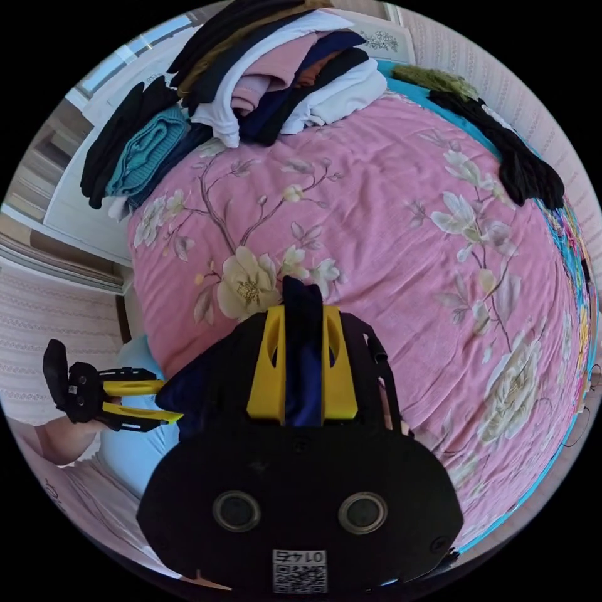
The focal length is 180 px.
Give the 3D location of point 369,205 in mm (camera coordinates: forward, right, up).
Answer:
(182, 82, 122)

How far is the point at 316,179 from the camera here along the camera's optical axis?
19.5cm

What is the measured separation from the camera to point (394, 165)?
0.602ft

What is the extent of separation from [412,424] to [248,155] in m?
0.445

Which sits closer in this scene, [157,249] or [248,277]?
[248,277]

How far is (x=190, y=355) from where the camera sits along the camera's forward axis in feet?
0.660

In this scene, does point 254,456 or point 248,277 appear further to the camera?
point 248,277

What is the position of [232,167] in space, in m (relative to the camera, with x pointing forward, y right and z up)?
(0.219, -0.113, 0.227)

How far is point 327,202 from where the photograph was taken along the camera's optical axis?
7.41 inches

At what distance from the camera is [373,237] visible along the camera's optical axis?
0.178m

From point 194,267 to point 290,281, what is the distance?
0.468 feet

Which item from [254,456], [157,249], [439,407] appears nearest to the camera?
[254,456]

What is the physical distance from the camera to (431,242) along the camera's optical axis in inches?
6.63

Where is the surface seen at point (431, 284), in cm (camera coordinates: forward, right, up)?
(16.6, 14.6, 2.6)

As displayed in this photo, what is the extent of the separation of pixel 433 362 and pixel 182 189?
0.461 metres

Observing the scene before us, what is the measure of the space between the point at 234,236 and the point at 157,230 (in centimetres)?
19.1

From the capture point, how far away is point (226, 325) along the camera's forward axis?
192 millimetres

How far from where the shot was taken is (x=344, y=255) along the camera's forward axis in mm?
180

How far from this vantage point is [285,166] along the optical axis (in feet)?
0.676

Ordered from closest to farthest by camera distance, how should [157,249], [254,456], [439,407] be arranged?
[254,456] < [439,407] < [157,249]

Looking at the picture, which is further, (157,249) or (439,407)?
(157,249)

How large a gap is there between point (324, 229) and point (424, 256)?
121mm

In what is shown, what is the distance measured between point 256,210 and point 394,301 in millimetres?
195
